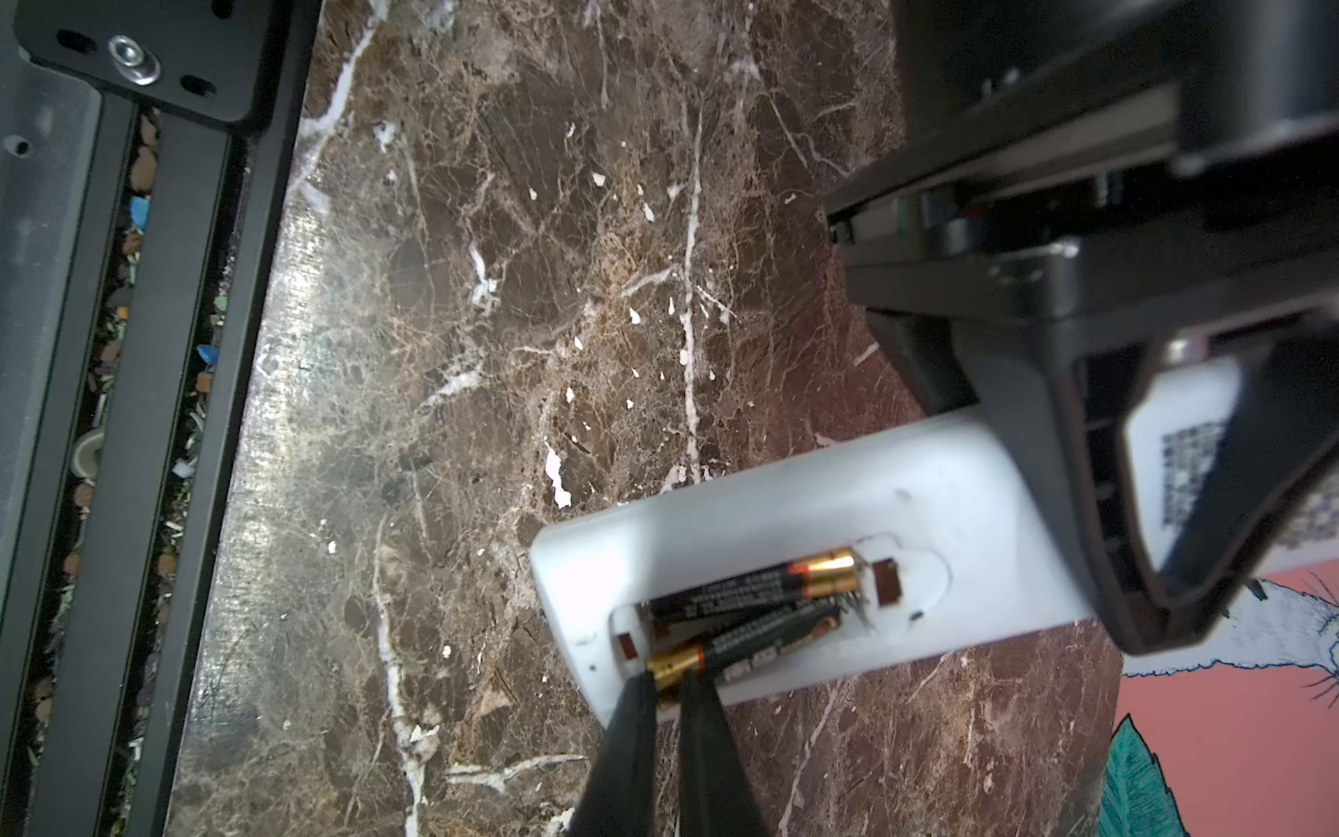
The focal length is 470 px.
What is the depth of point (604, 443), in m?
0.261
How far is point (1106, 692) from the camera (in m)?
0.447
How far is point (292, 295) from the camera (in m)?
0.208
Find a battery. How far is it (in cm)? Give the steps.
Position in the image: (816, 577)
Opposite edges: (649, 609), (855, 568)
Size in pixels = sqrt((855 - 649)^2 + (609 - 568)^2) = 210 px
Real size: about 4.2 cm
Distance from the camera = focal length * real size / size in pixels = 470 * 4.2 / 210 = 9.4 cm
